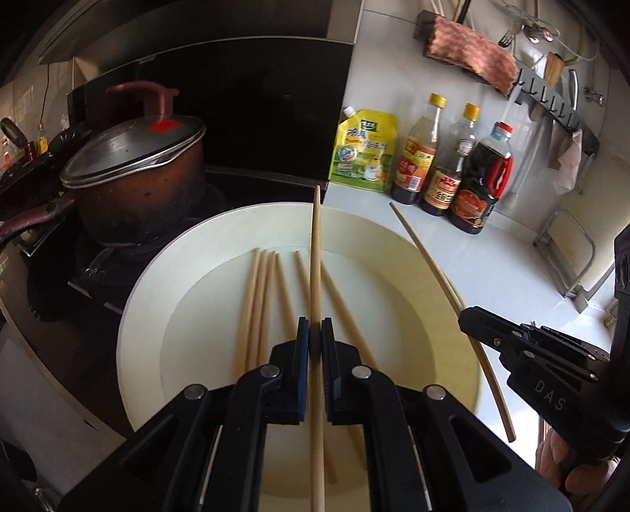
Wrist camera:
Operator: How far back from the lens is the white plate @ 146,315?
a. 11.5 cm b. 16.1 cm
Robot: b
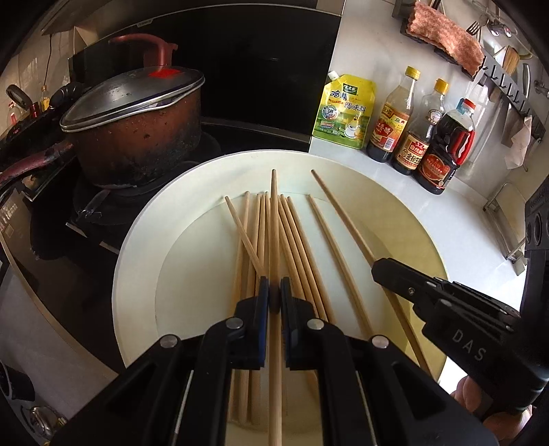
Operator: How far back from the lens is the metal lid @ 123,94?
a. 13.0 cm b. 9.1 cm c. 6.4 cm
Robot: a
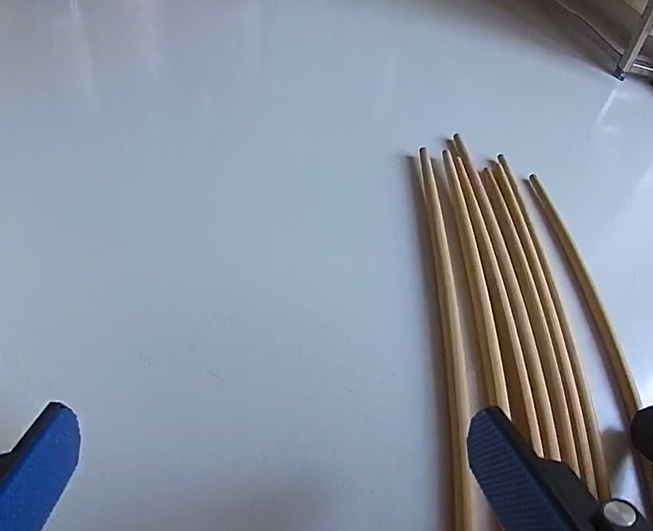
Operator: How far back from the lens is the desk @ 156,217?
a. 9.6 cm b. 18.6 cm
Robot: b
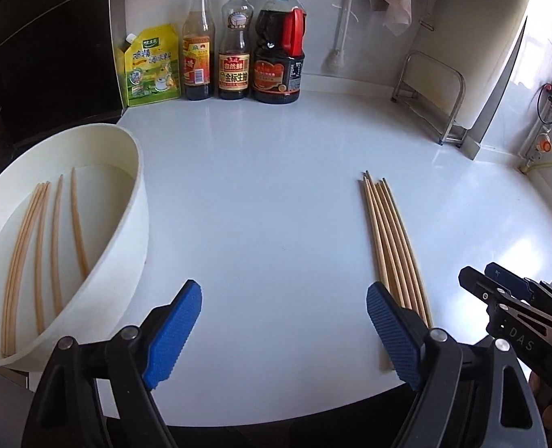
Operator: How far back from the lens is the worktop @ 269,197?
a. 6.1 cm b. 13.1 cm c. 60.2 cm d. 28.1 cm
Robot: d
